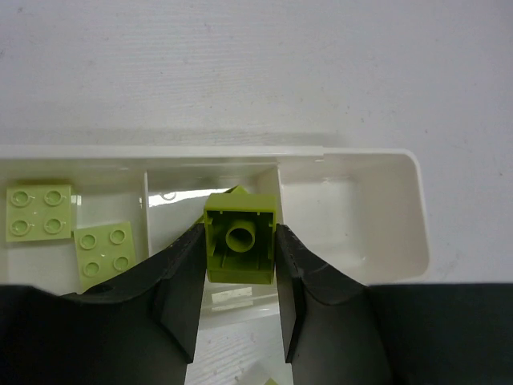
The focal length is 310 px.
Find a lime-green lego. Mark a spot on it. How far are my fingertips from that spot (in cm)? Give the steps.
Where the fingertips would meet: pixel (245, 231), depth ~ 14.9 cm
Lime-green lego: pixel (40, 210), depth ~ 17.4 cm
Ahead = object depth - fingertip depth = 17.4 - 14.9 = 2.5 cm
Right of the fingertips ~ -11.6 cm
Down from the fingertips ~ -0.9 cm
Straight-line distance = sqrt(ahead**2 + right**2 + down**2) = sqrt(2.5**2 + (-11.6)**2 + (-0.9)**2) = 11.9 cm
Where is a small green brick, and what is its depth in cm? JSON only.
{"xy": [106, 252], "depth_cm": 18.3}
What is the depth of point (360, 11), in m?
0.318
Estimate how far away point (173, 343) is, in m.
0.083
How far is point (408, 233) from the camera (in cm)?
24.3
